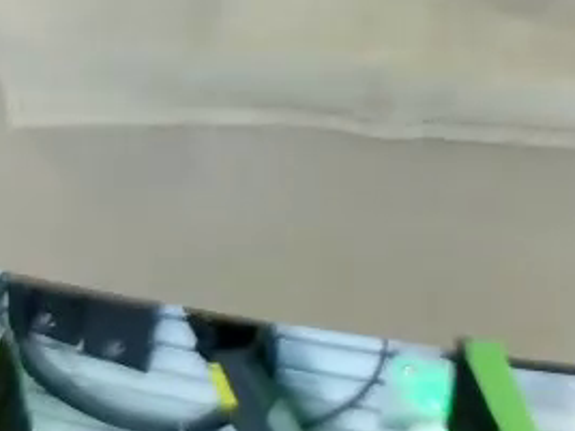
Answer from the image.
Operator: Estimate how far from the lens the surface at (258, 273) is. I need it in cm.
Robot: 40.8 cm
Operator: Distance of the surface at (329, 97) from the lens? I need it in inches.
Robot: 13.5 in
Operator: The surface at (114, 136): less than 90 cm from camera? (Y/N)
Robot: Y
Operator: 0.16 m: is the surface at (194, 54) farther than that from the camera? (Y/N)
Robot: Y
